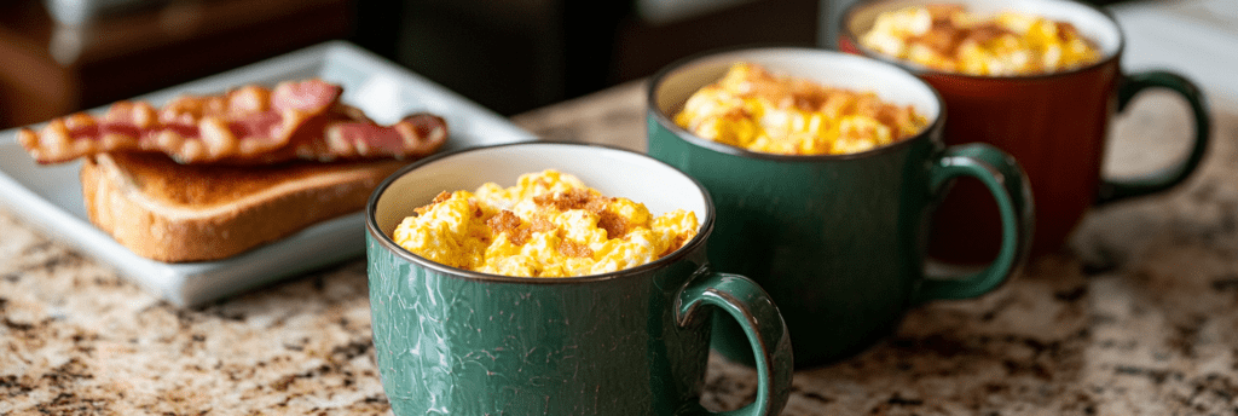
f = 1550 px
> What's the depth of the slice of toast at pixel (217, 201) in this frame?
roughly 22.4 inches
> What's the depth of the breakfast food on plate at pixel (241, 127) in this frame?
roughly 22.8 inches
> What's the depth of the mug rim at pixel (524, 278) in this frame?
roughly 16.7 inches
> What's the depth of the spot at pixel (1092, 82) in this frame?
roughly 22.4 inches
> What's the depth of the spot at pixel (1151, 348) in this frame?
roughly 22.2 inches
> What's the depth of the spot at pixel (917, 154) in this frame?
roughly 19.9 inches
